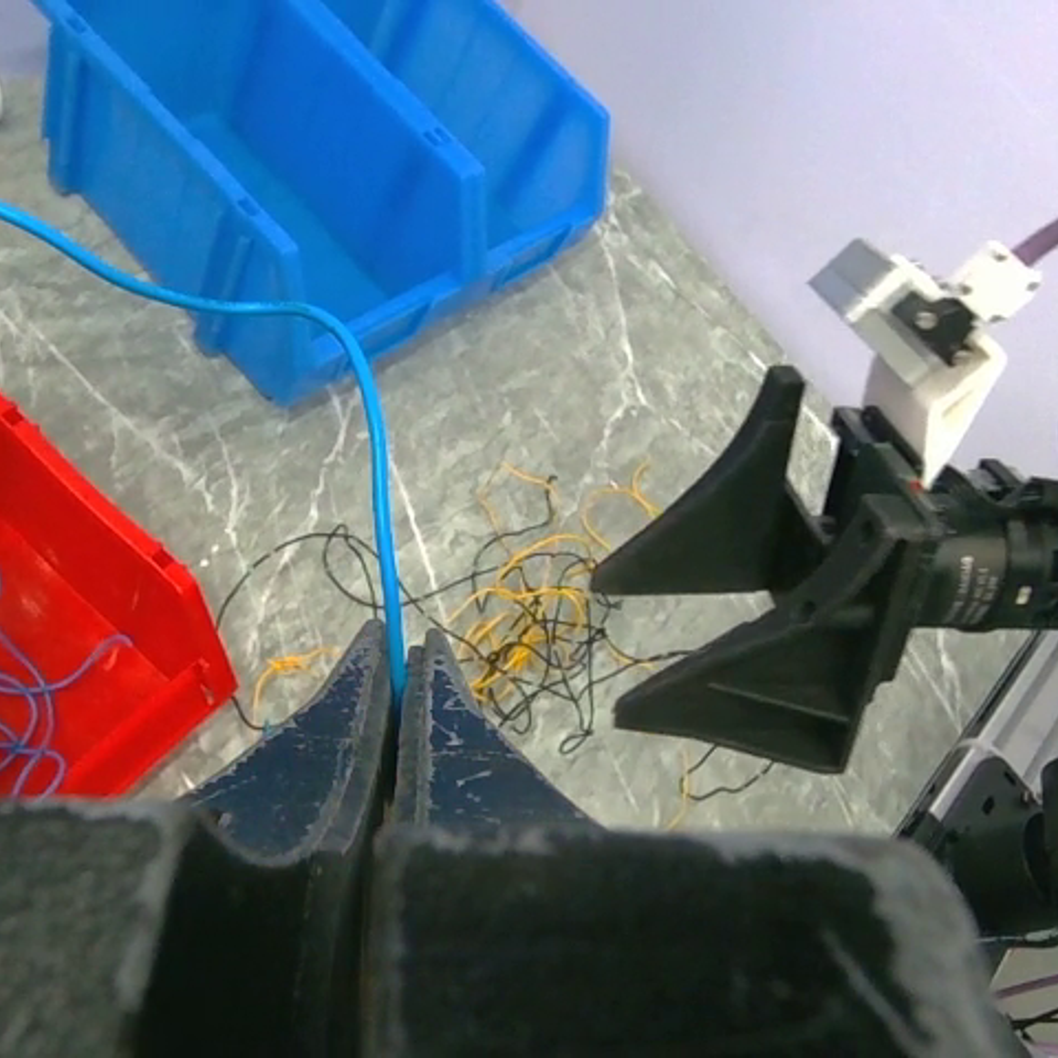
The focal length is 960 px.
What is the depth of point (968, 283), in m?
0.29
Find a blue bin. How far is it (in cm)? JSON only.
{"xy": [331, 153], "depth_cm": 60.0}
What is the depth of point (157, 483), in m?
0.50
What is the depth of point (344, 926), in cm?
5.2
